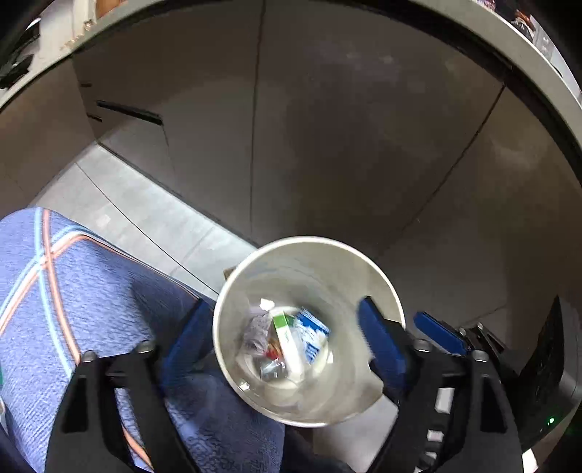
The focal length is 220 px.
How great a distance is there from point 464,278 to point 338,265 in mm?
321

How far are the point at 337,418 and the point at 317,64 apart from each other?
1.386 ft

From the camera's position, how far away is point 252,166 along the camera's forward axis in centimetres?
47.4

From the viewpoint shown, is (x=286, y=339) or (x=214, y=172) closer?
(x=286, y=339)

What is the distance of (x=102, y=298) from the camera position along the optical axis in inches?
3.55

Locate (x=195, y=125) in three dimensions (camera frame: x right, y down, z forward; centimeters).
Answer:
(-22.2, -28.9, 46.0)

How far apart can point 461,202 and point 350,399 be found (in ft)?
1.04

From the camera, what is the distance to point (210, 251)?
2.496ft

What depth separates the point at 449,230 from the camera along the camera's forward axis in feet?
1.02

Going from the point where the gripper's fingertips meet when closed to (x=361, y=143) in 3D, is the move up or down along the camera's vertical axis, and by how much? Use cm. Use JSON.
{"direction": "up", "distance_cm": 18.6}

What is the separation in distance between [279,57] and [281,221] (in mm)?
396

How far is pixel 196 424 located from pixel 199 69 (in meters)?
0.52

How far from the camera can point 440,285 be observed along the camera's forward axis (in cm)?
41.2

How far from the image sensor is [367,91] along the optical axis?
0.23 m

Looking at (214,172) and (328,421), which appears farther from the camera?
(214,172)

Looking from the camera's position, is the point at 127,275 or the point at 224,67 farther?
the point at 224,67

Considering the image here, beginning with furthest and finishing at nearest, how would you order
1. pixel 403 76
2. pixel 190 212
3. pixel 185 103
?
1. pixel 190 212
2. pixel 185 103
3. pixel 403 76

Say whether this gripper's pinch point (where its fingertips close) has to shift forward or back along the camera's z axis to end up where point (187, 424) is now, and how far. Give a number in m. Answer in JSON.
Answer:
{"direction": "back", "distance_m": 0.059}

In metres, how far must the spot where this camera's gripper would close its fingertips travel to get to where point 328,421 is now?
0.14

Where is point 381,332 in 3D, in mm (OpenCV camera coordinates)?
(42, 39, 86)

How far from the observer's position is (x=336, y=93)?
261 mm

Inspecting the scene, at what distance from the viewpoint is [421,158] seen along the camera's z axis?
26.1 centimetres

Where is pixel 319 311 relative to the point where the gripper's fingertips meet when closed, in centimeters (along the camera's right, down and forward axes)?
(6.2, 9.0, 26.2)

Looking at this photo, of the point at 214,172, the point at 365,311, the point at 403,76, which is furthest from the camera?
the point at 214,172

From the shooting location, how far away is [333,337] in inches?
14.43

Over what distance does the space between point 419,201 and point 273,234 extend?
41.9cm

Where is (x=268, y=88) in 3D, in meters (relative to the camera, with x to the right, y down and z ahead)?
(-0.029, -0.257, 0.305)
